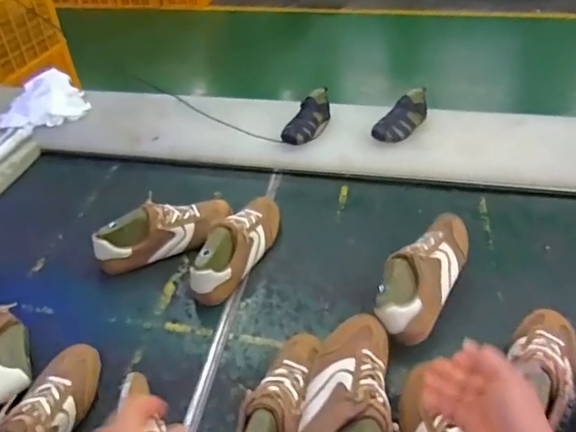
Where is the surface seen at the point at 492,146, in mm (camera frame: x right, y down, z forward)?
(429, -148, 1028)

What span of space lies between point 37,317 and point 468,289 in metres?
0.699

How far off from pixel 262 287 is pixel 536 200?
56.4 cm

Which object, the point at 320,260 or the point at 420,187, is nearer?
the point at 320,260

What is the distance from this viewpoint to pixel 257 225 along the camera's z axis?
2.873 feet

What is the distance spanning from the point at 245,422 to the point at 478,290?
440 millimetres

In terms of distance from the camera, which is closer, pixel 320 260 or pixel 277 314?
pixel 277 314

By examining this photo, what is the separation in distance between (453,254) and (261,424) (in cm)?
39.5

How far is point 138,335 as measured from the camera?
0.779 m

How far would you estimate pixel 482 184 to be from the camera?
101.1 cm

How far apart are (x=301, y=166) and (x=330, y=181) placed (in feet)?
0.239

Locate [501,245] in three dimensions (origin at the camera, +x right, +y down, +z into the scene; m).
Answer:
(0.385, 0.052, 0.891)

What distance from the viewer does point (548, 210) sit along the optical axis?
94.0cm

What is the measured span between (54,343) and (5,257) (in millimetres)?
232

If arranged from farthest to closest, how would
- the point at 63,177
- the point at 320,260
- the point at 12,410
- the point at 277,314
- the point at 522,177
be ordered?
the point at 63,177 > the point at 522,177 > the point at 320,260 > the point at 277,314 > the point at 12,410

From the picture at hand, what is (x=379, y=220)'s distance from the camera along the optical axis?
953 millimetres

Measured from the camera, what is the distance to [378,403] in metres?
0.594

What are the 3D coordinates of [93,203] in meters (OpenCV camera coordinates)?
(-0.408, -0.028, 1.037)

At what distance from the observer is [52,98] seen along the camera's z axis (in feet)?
4.003

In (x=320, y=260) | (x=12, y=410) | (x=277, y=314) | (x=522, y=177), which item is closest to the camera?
(x=12, y=410)

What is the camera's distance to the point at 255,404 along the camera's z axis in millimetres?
600

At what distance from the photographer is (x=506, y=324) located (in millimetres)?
784

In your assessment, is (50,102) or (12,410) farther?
(50,102)
